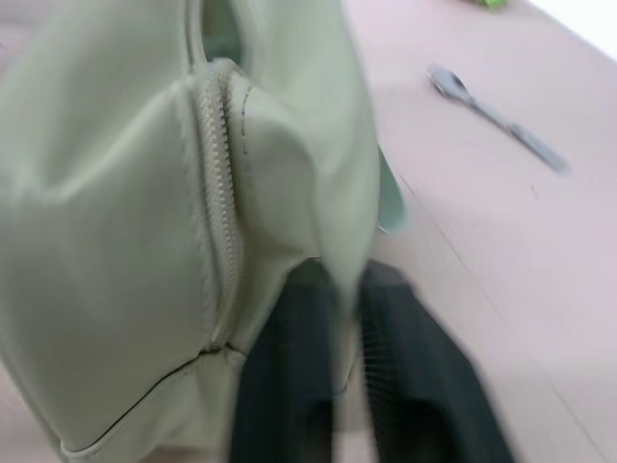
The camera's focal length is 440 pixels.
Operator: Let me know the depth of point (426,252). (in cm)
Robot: Roughly 28cm from the viewpoint.
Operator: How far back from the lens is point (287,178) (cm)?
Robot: The depth is 9cm.
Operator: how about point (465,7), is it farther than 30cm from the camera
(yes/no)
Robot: yes
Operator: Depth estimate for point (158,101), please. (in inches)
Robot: 3in or so.
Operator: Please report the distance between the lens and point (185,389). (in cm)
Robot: Approximately 12cm.
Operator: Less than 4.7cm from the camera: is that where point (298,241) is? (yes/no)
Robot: no
